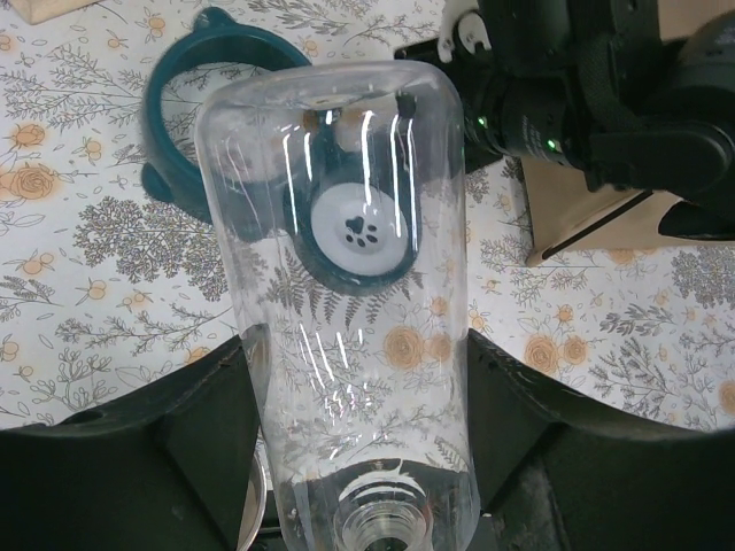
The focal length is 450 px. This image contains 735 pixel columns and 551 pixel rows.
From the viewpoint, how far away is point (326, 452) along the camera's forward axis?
129 millimetres

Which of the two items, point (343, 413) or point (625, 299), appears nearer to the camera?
point (343, 413)

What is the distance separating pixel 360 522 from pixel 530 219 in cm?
40.8

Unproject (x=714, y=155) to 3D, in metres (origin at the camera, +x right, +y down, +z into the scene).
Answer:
(0.139, -0.050, 0.179)

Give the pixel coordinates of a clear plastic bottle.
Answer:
[345, 287]

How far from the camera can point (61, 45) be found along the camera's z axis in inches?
14.48

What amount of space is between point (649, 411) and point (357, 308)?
0.48 m

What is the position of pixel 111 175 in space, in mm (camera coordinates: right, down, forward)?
(-209, -85, 360)

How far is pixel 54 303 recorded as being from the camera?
33.0 centimetres

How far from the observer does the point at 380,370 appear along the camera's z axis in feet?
0.42

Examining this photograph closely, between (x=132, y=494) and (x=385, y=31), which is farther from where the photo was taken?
(x=385, y=31)

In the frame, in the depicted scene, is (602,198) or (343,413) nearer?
(343,413)

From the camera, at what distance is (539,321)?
452 millimetres

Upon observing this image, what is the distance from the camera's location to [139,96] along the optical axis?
14.89 inches

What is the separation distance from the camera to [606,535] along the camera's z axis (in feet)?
0.20

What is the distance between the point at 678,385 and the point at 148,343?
1.761 ft

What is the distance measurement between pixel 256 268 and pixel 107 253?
291 millimetres

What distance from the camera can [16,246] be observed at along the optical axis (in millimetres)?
330
